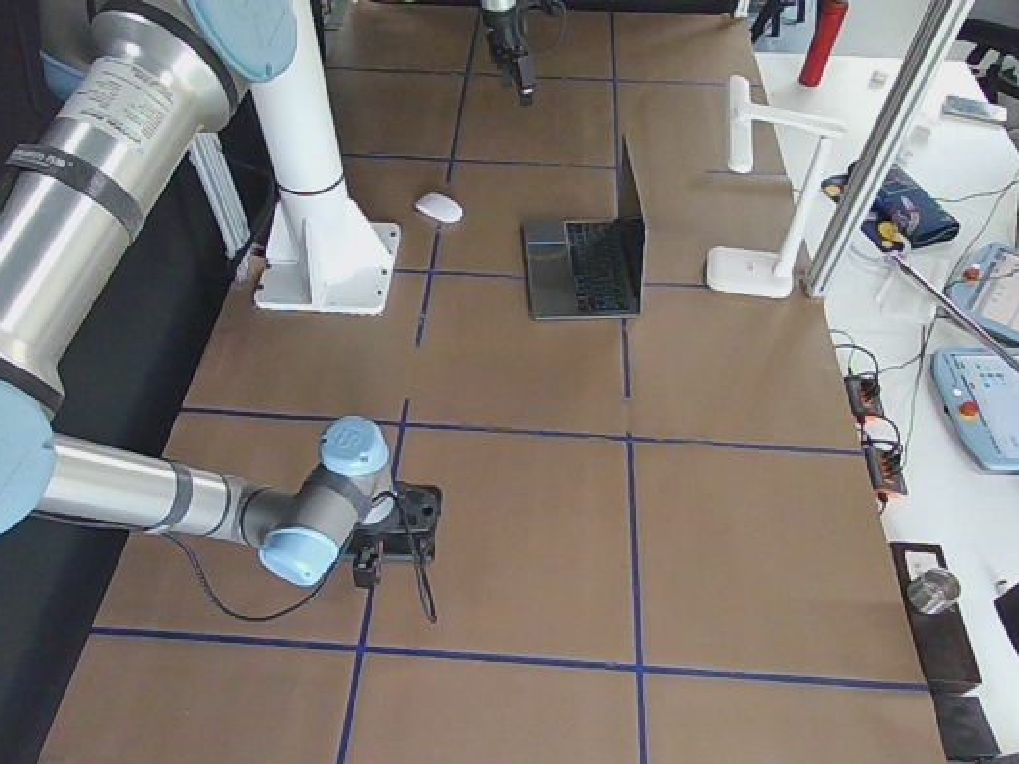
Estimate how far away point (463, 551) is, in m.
1.116
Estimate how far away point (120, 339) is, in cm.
122.8
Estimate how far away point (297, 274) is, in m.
1.454
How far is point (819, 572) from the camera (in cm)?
109.4
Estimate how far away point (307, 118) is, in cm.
116.5
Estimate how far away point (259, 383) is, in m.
1.310
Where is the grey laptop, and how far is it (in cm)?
(596, 266), 149.3 cm
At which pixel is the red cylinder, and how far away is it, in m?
(827, 29), 2.004 m
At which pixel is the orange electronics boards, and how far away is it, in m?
(885, 460), 1.288 m
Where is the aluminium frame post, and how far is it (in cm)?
(937, 31), 102.0 cm
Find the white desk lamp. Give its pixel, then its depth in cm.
(729, 272), 145.3 cm
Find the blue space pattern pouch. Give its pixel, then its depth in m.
(902, 214), 1.719 m
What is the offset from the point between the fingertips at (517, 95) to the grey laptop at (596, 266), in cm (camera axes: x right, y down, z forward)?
16.9, 30.9, 10.2
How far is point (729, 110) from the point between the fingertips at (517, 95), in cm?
41.4
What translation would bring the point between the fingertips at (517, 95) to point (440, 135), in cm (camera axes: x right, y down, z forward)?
-18.1, -9.4, 38.9
